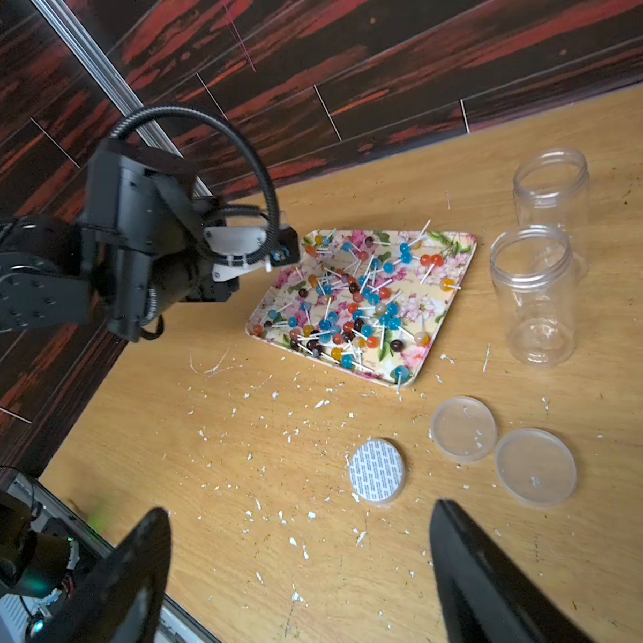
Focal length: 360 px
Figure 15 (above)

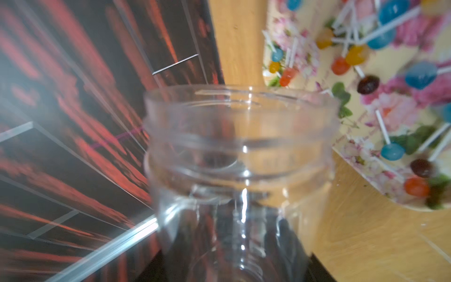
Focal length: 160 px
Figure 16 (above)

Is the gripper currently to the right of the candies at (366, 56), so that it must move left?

no

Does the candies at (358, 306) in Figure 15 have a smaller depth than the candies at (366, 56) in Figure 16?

no

